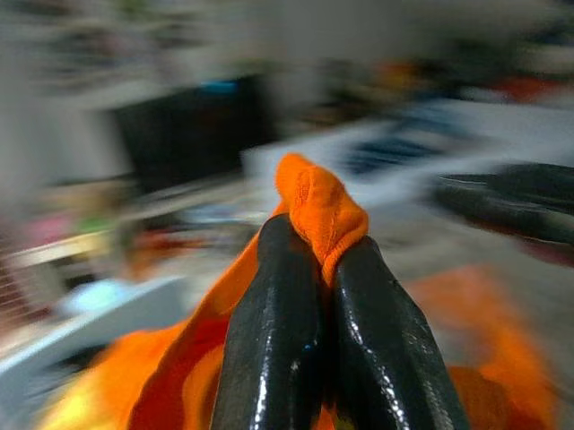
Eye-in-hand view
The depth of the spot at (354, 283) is 6.4 centimeters.
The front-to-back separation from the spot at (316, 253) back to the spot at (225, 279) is 2.9 centimeters.
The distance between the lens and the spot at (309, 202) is 7.8 centimeters.
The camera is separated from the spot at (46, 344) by 60.5 centimeters.
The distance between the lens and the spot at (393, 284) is 6.6 centimeters.
